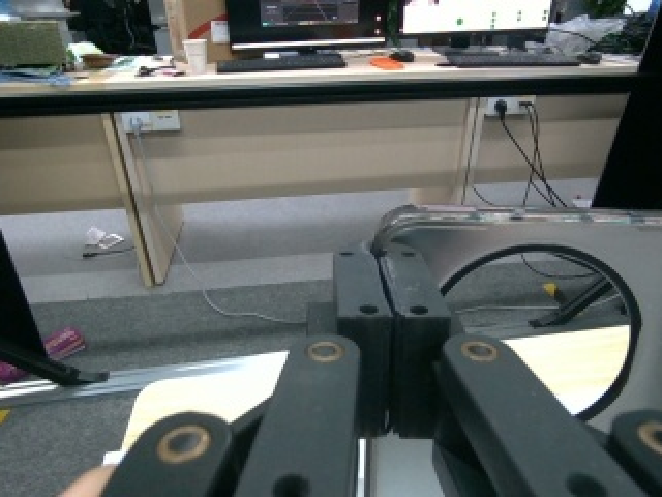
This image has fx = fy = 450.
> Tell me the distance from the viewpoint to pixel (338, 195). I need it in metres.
2.46 m
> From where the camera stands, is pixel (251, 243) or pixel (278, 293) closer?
pixel (278, 293)
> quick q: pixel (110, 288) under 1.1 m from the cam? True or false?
false
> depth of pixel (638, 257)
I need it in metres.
0.12 m
